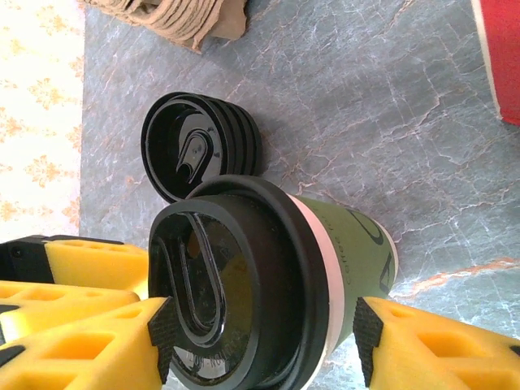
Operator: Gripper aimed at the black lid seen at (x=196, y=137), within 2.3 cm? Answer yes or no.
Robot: No.
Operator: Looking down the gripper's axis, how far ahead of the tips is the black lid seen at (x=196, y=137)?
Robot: 17.7 cm.
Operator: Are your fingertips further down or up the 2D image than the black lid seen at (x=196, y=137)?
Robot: Down.
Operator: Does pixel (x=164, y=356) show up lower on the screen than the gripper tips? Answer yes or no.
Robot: Yes.
